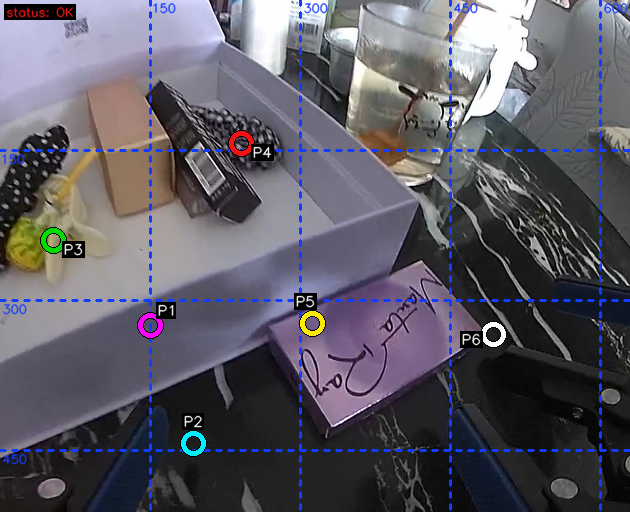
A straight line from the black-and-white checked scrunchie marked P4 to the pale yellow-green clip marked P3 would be 5in long.
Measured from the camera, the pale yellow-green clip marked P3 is 7in away.
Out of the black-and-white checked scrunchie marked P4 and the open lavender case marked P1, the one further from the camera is the black-and-white checked scrunchie.
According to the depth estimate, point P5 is 6in from the camera.
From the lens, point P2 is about 5in away.
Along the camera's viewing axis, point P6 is 8in out.
